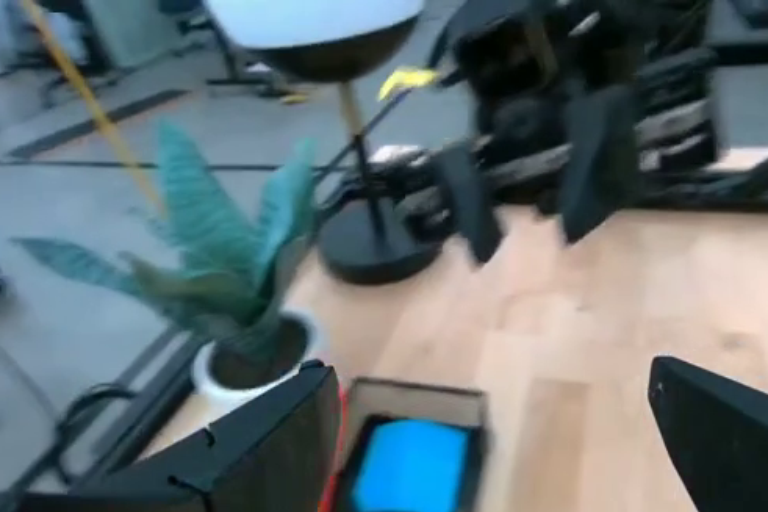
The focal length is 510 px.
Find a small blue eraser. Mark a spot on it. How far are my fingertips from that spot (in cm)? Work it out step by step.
Where the fingertips would meet: at (493, 375), depth ≈ 11.0 cm
Small blue eraser: at (409, 476), depth ≈ 34.5 cm
Forward = object depth - fingertip depth = 34.5 - 11.0 = 23.5 cm
Right of the fingertips ≈ -3.6 cm
Down from the fingertips ≈ 11.0 cm
Distance = √(forward² + right² + down²) = √(23.5² + (-3.6)² + 11.0²) = 26.2 cm
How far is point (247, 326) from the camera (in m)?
0.35
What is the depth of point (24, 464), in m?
1.53
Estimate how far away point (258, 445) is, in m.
0.07
